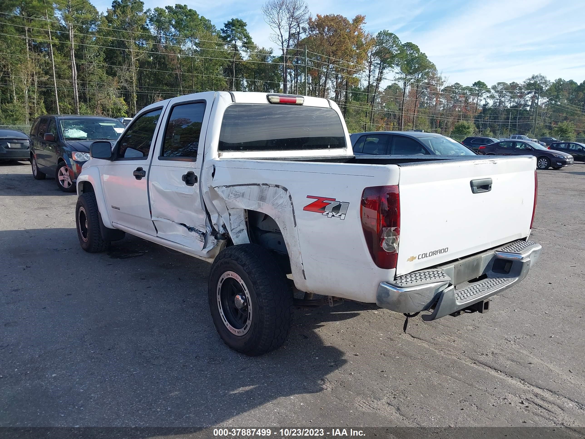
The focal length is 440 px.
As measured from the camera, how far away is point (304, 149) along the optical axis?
4758 mm

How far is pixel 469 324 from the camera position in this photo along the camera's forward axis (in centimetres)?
426

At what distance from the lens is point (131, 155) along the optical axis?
5.19m

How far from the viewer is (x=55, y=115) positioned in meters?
12.1

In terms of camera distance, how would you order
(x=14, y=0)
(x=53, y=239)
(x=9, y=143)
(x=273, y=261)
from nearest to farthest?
(x=273, y=261) < (x=53, y=239) < (x=9, y=143) < (x=14, y=0)

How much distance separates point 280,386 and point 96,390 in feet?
4.23

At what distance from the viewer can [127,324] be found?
4.13 metres

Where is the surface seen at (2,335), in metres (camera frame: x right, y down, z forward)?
(-2.55, 1.02, 3.88)

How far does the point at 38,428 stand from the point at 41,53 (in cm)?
6571

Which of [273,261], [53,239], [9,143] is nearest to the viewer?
[273,261]

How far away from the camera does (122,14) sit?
6931 centimetres

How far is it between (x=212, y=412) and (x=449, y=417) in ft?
5.02

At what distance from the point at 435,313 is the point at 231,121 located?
8.23ft

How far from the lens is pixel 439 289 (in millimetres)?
2795

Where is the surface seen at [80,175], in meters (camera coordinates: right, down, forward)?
(-3.11, -0.64, 6.46)

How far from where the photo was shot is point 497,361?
3551 mm

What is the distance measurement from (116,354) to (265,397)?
1.36 metres

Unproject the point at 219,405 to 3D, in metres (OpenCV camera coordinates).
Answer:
(-0.48, 1.23, 2.94)

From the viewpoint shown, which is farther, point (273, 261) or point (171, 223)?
point (171, 223)

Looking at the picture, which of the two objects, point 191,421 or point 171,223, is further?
point 171,223

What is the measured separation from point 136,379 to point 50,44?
55.8 metres

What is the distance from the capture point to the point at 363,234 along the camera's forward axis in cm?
272

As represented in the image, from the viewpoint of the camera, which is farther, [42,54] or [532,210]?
[42,54]
